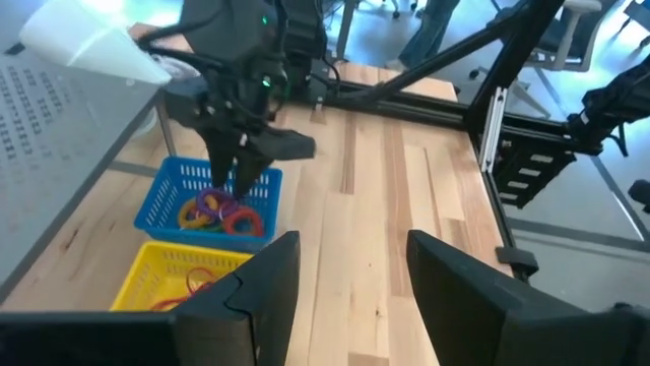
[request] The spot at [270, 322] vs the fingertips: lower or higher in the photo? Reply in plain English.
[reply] In the photo, the spot at [270, 322] appears lower than the fingertips.
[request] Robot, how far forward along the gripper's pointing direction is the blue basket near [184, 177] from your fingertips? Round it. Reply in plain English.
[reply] Around 33 centimeters forward.
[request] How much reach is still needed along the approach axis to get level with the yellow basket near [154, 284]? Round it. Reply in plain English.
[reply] Approx. 20 centimeters.
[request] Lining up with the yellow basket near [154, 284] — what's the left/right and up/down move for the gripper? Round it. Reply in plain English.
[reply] Translate 20 centimeters to the left and 17 centimeters down.
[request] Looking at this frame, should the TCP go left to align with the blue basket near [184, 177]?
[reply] yes
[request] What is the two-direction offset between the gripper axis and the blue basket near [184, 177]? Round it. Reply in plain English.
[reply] To line the gripper up with the blue basket near [184, 177] in its own frame, it should move 21 centimeters to the left and 9 centimeters down.
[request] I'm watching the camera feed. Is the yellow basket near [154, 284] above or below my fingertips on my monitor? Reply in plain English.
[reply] In the photo, the yellow basket near [154, 284] is below the fingertips.
